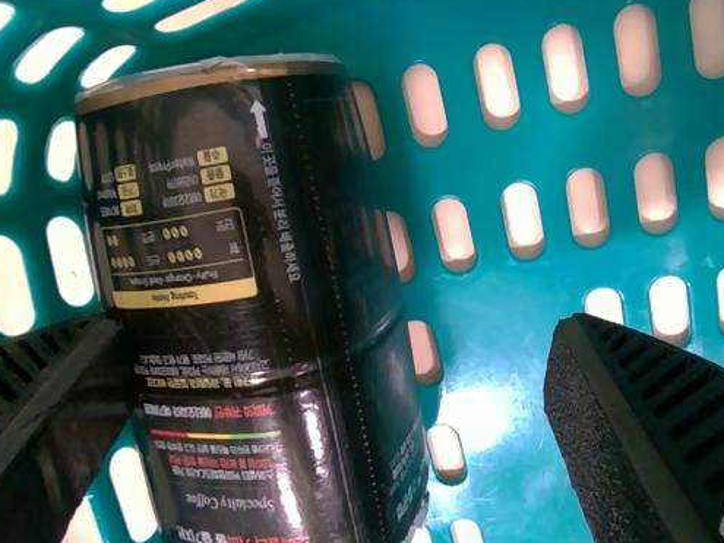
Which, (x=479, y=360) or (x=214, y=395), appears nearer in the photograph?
(x=214, y=395)

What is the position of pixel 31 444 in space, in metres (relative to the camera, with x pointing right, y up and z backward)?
(-0.046, -0.024, -0.081)

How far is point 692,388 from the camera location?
8.8cm

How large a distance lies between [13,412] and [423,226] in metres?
0.11

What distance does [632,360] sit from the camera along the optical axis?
3.88 inches

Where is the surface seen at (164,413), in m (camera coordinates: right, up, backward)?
(-0.041, -0.029, -0.118)

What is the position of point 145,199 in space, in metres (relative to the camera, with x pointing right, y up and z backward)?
(-0.041, 0.013, -0.108)

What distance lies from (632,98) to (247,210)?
4.09 inches

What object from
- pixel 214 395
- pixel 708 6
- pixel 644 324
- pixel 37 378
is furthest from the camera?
pixel 644 324

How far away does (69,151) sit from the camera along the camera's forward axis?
0.492 feet

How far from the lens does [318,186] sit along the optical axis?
0.369 feet

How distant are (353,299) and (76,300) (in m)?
0.08

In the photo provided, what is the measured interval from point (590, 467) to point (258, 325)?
6.5 cm

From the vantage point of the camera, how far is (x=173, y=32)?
14.5cm

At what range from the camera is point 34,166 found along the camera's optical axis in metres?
0.14

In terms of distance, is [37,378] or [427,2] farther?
[427,2]

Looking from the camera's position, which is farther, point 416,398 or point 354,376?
point 416,398

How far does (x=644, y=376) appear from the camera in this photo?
9.2cm

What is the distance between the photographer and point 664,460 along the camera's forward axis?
74mm

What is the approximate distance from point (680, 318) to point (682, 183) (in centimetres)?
3.8

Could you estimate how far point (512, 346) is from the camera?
0.17 meters

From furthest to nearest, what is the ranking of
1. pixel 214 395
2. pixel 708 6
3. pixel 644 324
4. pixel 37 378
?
pixel 644 324, pixel 708 6, pixel 214 395, pixel 37 378
